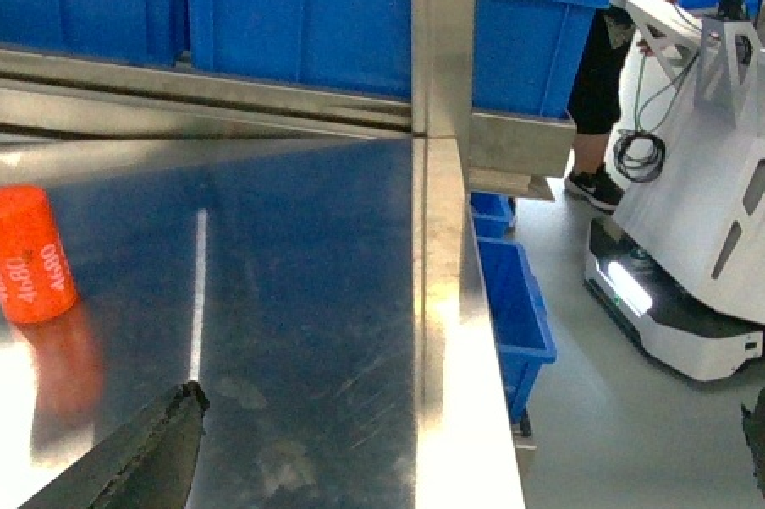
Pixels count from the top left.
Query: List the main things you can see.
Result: Orange cylinder, blue bins, shiny metal surface, white wheeled machine, black cable, person's leg and shoe, dark gripper tips
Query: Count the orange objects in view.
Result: There is one orange object.
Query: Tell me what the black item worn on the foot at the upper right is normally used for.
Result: It is a shoe, used to protect the foot while walking.
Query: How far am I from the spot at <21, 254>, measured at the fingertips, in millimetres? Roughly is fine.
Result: Something like 423 mm.
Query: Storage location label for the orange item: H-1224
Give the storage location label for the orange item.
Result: The storage location label for the orange item is H-1224.
